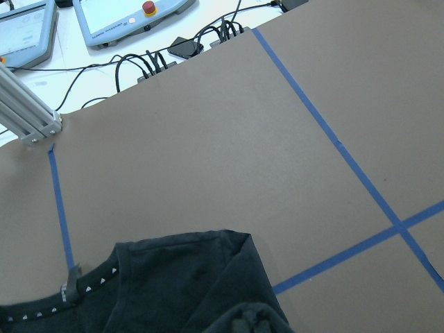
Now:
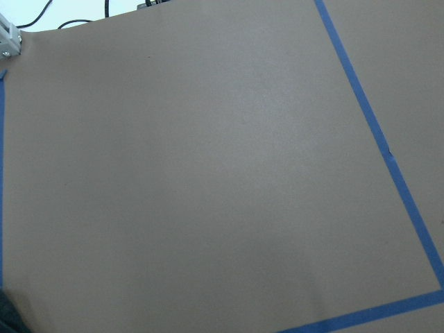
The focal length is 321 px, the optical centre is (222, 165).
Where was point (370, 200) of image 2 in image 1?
[331, 176]
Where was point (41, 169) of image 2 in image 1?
[92, 206]
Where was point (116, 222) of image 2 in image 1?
[154, 231]
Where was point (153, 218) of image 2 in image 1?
[180, 222]
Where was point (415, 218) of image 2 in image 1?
[365, 181]
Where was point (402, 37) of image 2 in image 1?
[332, 61]
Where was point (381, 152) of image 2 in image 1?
[333, 142]
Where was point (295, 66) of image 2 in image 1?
[260, 97]
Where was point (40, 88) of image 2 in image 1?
[81, 151]
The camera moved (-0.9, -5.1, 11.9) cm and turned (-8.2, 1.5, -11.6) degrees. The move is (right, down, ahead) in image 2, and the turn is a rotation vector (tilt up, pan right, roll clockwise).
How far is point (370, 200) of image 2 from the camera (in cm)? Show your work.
In image 1: (331, 176)
Lens distortion: small
Without the rotation = (331, 176) rotated by (8.2, -1.5, 11.6) degrees = (322, 151)
Parallax in y = 151 - 200 = -49 px
Pixels from centre = 151 - 165 = -14 px
Depth = (focal length * move down - pixels from centre * move ahead) / parallax = (321 * (-5.1) - (-14) * 11.9) / (-49) = (-1637.1 - (-166.6)) / (-49) = -1470.5 / (-49) = 30.0 cm
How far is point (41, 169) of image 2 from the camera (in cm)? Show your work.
In image 1: (92, 206)
Lens distortion: small
Without the rotation = (92, 206) rotated by (8.2, -1.5, 11.6) degrees = (81, 132)
Parallax in x = 81 - 41 = 40 px
Pixels from centre = 81 - 222 = -141 px
Depth = (focal length * move right - pixels from centre * move ahead) / parallax = (321 * (-0.9) - (-141) * 11.9) / 40 = (-288.9 - (-1677.9)) / 40 = 1389 / 40 = 34.7 cm
